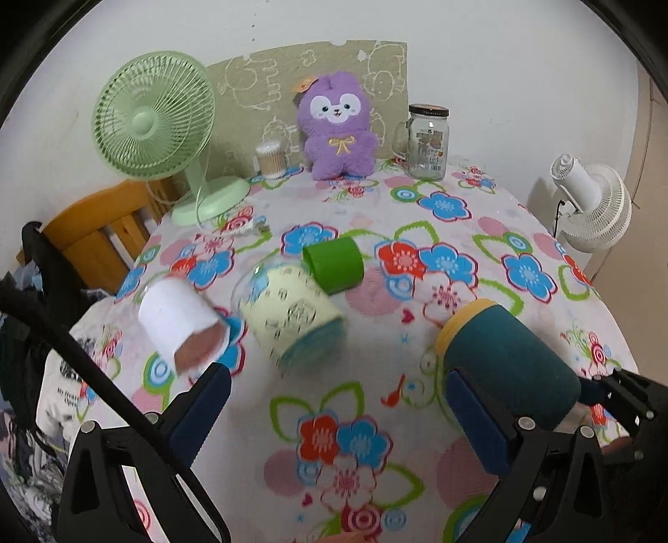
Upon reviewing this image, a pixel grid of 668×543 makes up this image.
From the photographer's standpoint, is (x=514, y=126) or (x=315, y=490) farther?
(x=514, y=126)

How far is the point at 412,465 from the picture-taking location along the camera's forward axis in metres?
0.147

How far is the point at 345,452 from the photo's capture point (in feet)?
0.524

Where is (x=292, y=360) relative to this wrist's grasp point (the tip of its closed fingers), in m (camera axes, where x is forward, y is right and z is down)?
(0.047, -0.031, 0.014)

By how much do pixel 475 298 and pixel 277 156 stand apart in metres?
0.445

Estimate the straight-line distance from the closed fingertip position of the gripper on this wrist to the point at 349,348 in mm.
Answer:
90

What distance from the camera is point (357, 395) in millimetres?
190

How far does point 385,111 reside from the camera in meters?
0.448

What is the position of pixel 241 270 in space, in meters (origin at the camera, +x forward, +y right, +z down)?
(0.303, -0.118, -0.026)

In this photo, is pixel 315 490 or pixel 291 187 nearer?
pixel 315 490

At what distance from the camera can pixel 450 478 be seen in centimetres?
13.4

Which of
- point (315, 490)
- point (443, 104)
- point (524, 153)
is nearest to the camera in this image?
point (315, 490)

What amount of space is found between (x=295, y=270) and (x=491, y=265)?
23.1cm

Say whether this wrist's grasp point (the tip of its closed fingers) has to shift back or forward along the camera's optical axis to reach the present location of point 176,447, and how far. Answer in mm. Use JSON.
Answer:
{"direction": "back", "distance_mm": 73}

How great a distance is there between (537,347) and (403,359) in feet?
0.367

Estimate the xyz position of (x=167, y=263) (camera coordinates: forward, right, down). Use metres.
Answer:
(0.335, -0.263, -0.044)

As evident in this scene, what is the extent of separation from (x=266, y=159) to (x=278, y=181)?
5.5cm

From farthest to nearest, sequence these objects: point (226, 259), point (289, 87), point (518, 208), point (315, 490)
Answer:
point (289, 87)
point (518, 208)
point (226, 259)
point (315, 490)

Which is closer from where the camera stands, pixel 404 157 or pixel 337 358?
pixel 337 358

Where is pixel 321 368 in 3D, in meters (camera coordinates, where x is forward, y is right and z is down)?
(0.208, -0.013, 0.064)

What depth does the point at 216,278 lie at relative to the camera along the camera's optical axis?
0.299m

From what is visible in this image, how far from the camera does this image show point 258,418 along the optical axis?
0.596 ft

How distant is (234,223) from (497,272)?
15.37 inches

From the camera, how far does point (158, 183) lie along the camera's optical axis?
17.27 inches

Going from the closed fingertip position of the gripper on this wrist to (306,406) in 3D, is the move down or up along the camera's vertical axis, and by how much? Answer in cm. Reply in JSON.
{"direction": "down", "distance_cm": 5.5}

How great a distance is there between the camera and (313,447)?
164 millimetres

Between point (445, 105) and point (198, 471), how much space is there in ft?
2.400
